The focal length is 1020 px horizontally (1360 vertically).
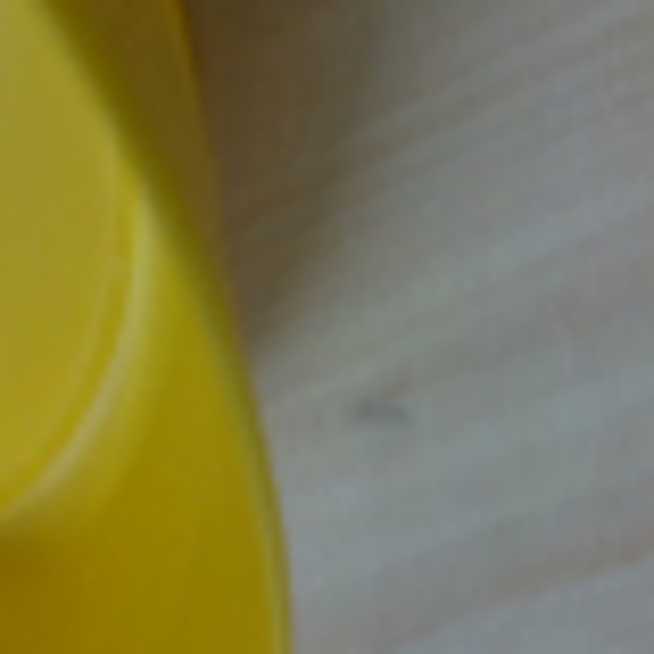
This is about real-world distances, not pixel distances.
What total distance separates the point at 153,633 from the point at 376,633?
4.2 centimetres

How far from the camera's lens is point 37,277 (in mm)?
110

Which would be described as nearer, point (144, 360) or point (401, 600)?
point (144, 360)

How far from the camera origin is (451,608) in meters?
0.140

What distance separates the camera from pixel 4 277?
0.110 metres

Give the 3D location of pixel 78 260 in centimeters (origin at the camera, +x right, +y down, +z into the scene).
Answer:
(-2.6, -0.5, 11.0)

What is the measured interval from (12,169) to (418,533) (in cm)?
6.1

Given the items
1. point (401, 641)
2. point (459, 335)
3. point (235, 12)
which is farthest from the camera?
point (401, 641)

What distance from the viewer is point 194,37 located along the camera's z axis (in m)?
0.098

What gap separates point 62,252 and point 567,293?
0.182ft

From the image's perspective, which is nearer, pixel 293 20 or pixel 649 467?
pixel 293 20

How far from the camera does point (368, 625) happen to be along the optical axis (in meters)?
0.141

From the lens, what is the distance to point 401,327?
116mm

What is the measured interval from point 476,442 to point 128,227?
4.7 centimetres

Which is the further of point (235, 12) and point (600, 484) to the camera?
point (600, 484)

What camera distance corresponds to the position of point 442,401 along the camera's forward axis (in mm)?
122

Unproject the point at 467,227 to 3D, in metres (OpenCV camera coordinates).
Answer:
(0.015, -0.008, 0.110)

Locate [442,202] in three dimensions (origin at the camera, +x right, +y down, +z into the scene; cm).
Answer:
(1.2, -1.0, 10.8)

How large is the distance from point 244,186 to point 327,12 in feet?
0.056

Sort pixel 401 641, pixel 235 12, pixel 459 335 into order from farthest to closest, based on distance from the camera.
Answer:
1. pixel 401 641
2. pixel 459 335
3. pixel 235 12

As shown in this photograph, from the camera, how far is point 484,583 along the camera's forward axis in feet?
0.453

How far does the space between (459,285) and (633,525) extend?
0.039 metres

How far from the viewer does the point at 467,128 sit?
0.342 feet
